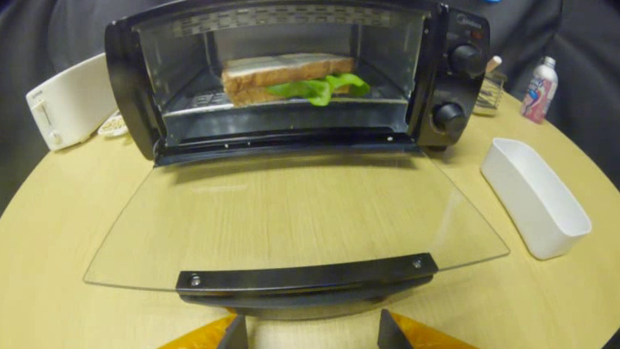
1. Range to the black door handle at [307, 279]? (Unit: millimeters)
110 mm.
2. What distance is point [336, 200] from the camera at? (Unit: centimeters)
20.3 cm.
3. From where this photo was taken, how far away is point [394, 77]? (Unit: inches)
9.7 in.
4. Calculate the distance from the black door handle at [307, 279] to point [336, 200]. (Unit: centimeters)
10.0 cm.
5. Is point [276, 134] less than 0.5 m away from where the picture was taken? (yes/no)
Yes.
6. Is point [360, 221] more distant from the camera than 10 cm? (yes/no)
Yes.
